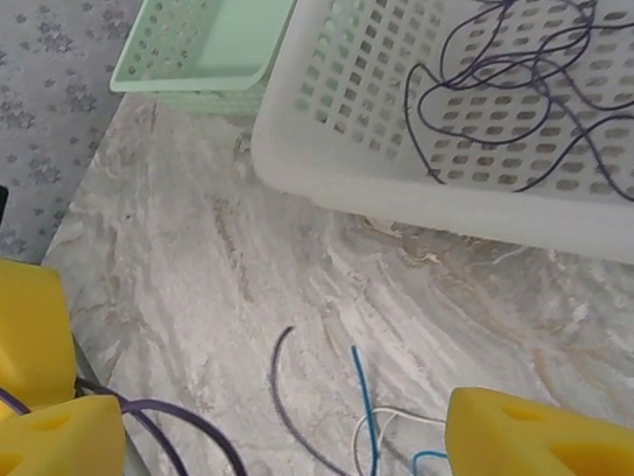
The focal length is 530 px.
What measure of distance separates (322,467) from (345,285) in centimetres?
11.2

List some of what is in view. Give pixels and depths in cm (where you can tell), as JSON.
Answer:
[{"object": "marble tabletop", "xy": [250, 242], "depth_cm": 43.2}, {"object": "purple cable", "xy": [233, 458]}]

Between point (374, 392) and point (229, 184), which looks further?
point (229, 184)

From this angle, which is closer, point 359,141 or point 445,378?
point 445,378

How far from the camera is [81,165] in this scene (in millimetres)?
758

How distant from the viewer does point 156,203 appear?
550 millimetres

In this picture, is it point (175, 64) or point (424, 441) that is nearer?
point (424, 441)

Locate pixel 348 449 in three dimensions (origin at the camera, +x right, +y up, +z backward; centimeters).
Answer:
(1.8, -12.3, -31.8)

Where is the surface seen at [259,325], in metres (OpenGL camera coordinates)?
(-0.043, -0.064, -0.397)

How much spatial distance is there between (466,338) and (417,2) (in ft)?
0.686

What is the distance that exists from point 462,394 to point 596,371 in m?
0.192

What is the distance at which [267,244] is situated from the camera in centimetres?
41.8

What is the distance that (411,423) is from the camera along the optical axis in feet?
0.979

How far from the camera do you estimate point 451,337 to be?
0.977 feet

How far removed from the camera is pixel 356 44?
315 mm

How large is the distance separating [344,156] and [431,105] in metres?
0.072

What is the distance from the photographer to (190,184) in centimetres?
51.7

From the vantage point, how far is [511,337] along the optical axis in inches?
10.92
